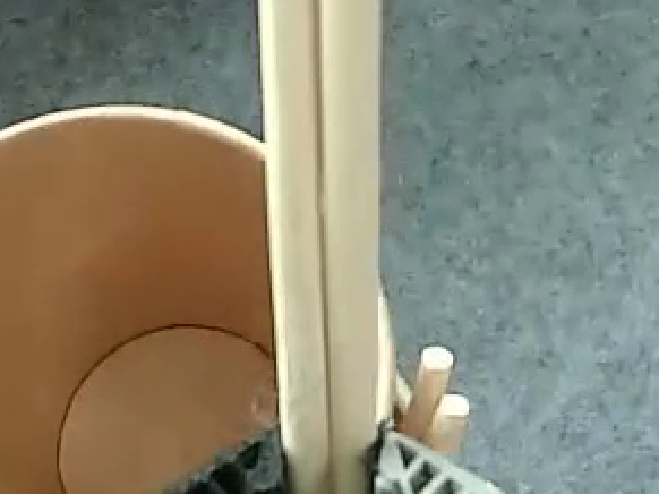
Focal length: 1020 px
viewer distance to the spot at pixel (598, 331): 0.331 m
3D distance between the spot at pixel (655, 173) and the brown paper cup at (32, 375): 0.239 m
spatial distance the spot at pixel (254, 492) to the spot at pixel (594, 449): 0.220 m
the spot at pixel (655, 173) or the spot at pixel (137, 474) farther away: the spot at pixel (655, 173)
the brown paper cup at (32, 375) z-depth: 0.197 m
